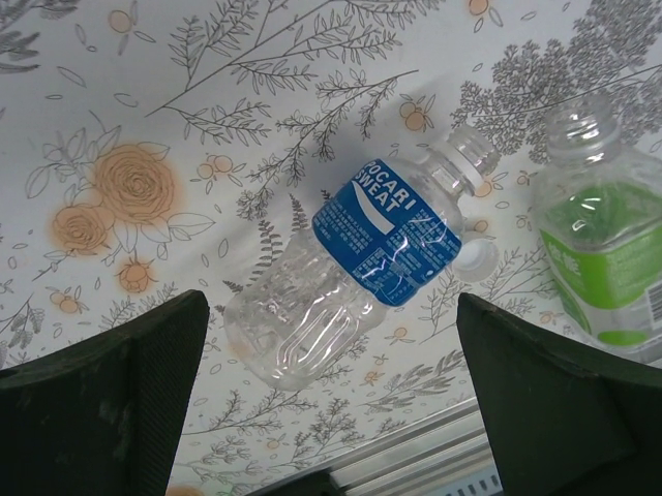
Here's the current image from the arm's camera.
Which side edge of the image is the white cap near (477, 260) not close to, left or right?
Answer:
Left.
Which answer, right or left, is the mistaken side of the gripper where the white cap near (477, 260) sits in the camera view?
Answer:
Left.
